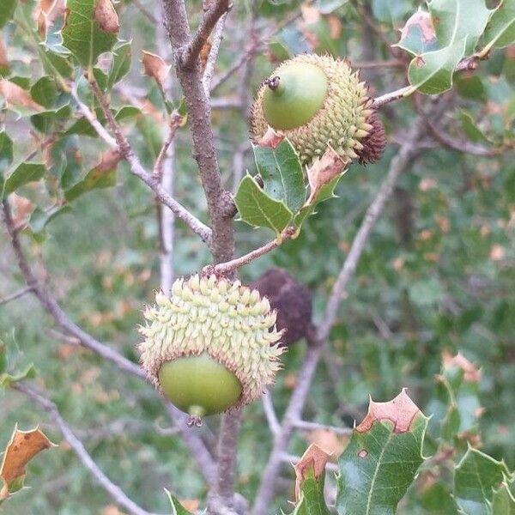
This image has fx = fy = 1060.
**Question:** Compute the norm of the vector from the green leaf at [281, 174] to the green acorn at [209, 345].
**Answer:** Around 31 millimeters.

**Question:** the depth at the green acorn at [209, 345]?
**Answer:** Roughly 178 millimeters.

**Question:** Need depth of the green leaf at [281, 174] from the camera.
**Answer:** Depth: 180 millimeters.

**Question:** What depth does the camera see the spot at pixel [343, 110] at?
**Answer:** Close to 193 millimeters.

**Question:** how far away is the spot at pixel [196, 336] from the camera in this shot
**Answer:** Estimated at 177 millimeters.

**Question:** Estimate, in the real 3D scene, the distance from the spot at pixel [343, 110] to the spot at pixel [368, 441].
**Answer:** Best guess: 60 millimeters.

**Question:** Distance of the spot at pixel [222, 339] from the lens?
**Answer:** Looks like 178 millimeters.

